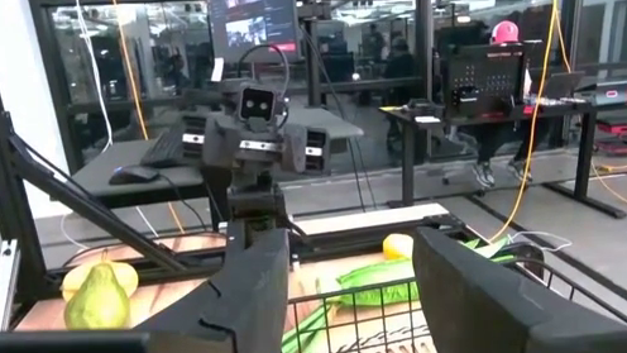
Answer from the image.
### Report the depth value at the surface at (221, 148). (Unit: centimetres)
49.8

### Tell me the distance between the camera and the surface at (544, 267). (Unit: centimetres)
59.8

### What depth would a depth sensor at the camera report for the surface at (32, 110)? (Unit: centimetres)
305.7

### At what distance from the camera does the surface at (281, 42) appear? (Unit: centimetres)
102.6

